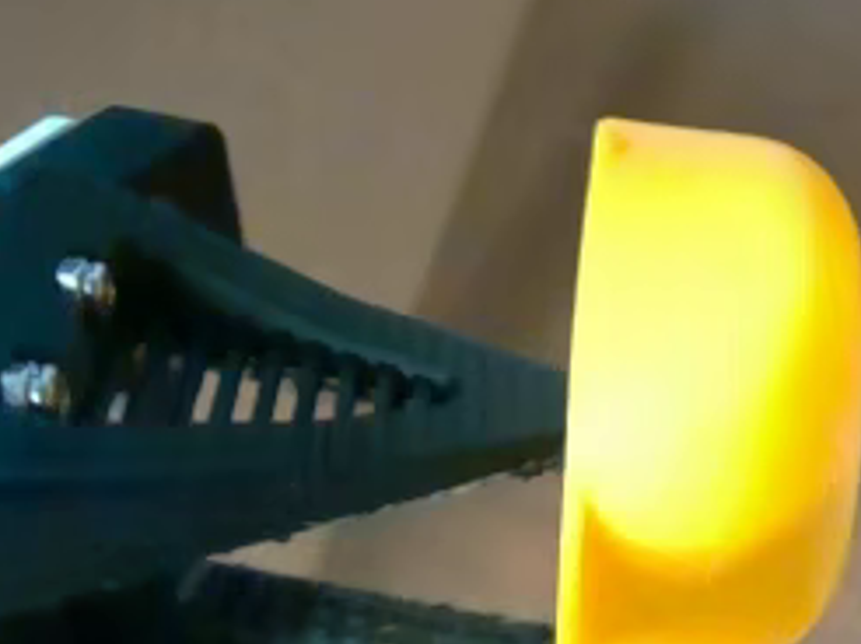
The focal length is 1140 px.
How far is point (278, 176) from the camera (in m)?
0.86
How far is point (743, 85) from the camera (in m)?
0.55
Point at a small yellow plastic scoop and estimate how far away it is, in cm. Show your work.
Location: (719, 362)
Edges: (569, 450), (859, 468)
Size in the image = √((859 - 569)² + (468 - 450)²) = 291 px
True size ≈ 2.7 cm
Distance from the camera = focal length · true size / size in the image = 1140 · 2.7 / 291 = 10.6 cm
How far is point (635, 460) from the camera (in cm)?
9.9
